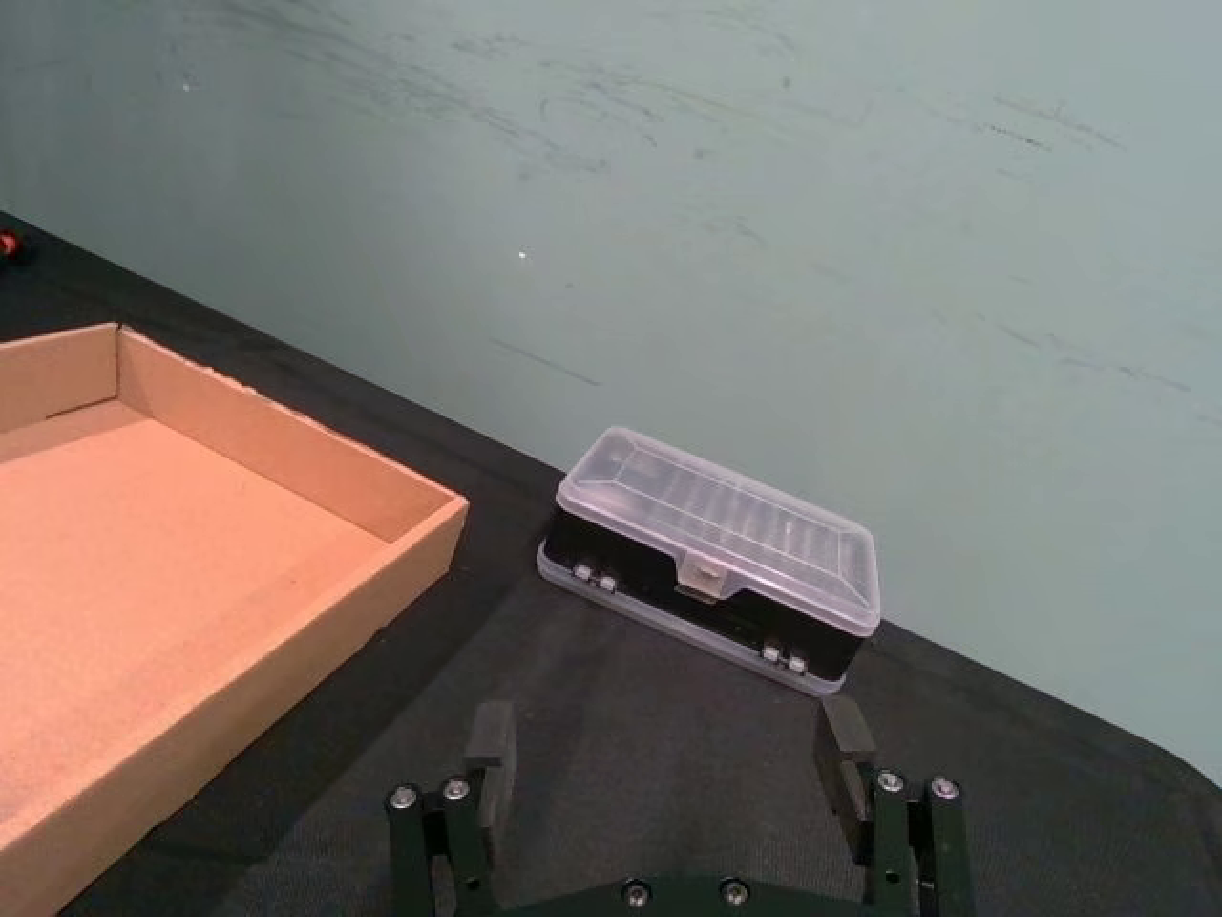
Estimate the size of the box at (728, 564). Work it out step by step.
True size ~ 15.0 cm
Opposite edges: (557, 491), (875, 627)
Size in pixels = sqrt((875 - 557)**2 + (627 - 491)**2) = 346 px
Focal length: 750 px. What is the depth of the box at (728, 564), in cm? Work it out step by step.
Depth = focal length * true size / size in pixels = 750 * 15.0 / 346 = 32.5 cm
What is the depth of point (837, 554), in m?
0.367
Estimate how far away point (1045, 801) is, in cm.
33.3
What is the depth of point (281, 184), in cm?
76.5
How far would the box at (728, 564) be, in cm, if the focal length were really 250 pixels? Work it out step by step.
Depth = focal length * true size / size in pixels = 250 * 15.0 / 346 = 10.8 cm
